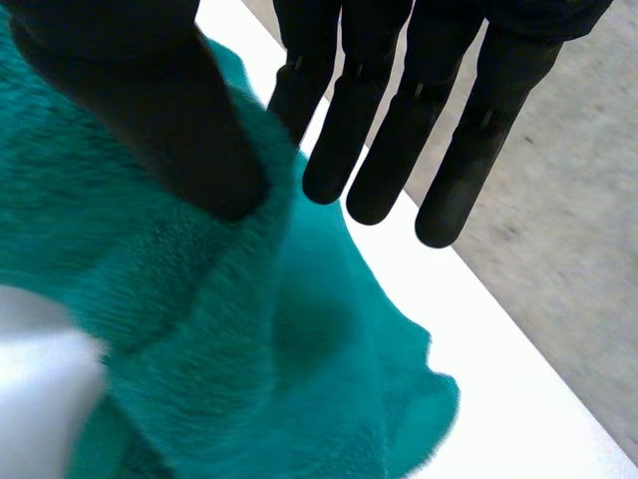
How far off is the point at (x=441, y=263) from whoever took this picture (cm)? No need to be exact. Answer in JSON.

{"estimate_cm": 50}

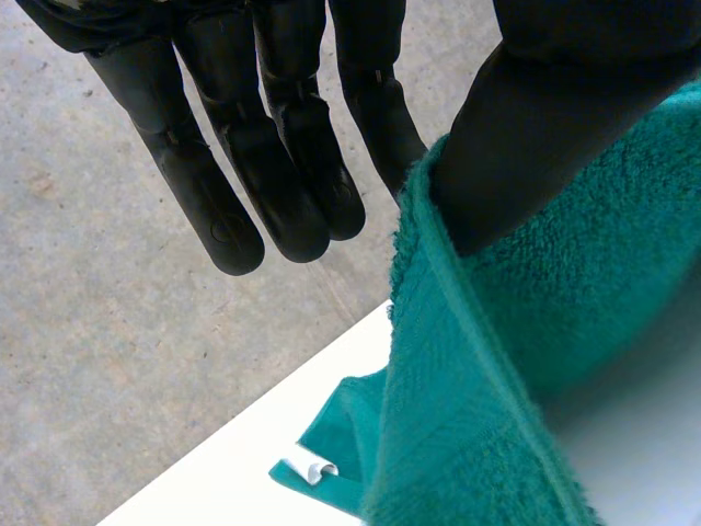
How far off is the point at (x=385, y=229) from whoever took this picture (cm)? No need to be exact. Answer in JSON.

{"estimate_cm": 73}

